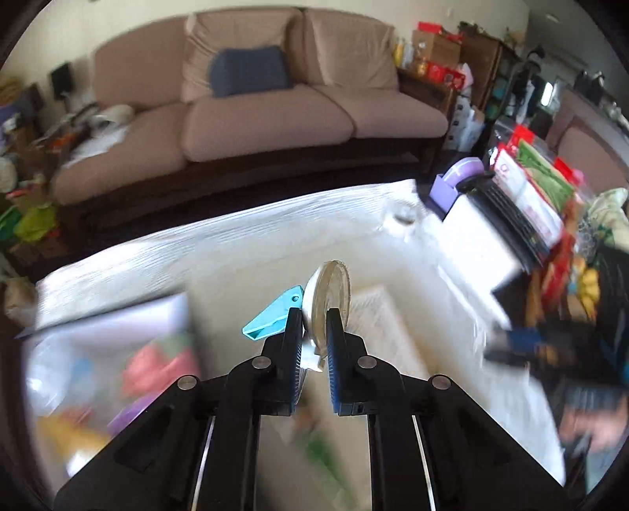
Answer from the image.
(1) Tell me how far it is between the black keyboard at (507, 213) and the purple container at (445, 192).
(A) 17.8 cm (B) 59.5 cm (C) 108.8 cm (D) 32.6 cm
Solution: A
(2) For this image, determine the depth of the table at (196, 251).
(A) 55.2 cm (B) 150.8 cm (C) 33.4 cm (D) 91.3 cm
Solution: C
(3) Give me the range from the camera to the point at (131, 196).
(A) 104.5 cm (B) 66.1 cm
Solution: B
